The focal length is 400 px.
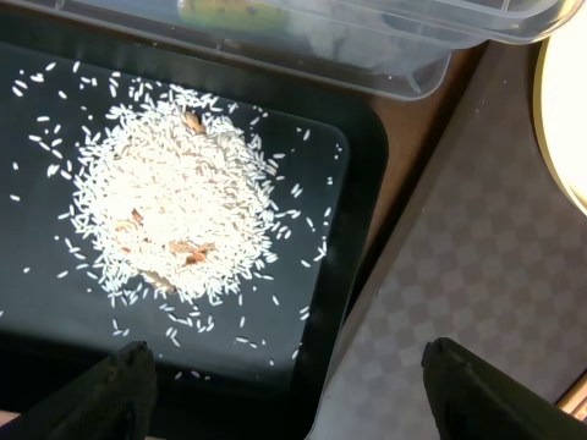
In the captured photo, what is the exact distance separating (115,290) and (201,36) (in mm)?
147

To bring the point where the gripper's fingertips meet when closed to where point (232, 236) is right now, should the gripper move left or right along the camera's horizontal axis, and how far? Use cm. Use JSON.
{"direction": "left", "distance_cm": 3.2}

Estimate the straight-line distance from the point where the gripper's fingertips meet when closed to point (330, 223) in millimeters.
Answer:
139

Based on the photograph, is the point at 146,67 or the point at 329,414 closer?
the point at 146,67

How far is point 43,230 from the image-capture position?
21.8 centimetres

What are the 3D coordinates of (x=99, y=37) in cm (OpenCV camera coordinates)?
(-9.9, -9.3, 19.9)

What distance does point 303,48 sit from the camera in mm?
202

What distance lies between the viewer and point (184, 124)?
0.699 ft

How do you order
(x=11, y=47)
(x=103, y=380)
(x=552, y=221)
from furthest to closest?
(x=552, y=221) → (x=11, y=47) → (x=103, y=380)

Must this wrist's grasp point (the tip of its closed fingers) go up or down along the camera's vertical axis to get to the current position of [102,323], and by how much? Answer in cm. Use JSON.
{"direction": "down", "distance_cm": 2.6}

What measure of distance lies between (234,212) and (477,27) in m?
0.14

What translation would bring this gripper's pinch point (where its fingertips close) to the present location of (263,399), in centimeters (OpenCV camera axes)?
(-1.6, 7.6, 14.7)

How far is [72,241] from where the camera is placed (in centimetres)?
22.0

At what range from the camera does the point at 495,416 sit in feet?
0.22

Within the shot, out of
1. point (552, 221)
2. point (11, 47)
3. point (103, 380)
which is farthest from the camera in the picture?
point (552, 221)

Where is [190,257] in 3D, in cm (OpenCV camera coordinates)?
(-5.8, 2.1, 22.3)

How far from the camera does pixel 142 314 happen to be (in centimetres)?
22.9

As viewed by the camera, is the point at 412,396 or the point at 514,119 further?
the point at 412,396

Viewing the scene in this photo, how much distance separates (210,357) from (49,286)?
0.10 metres

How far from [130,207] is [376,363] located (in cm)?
17.1

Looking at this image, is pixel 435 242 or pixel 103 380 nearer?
pixel 103 380

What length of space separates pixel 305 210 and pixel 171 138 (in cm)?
8.3

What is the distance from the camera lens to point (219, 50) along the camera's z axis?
0.21 m

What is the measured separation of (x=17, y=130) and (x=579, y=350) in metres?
0.36

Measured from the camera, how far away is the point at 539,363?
0.25 meters

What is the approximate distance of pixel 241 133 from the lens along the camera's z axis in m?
0.22

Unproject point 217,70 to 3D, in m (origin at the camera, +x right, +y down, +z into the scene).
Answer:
(-0.040, -0.079, 0.208)
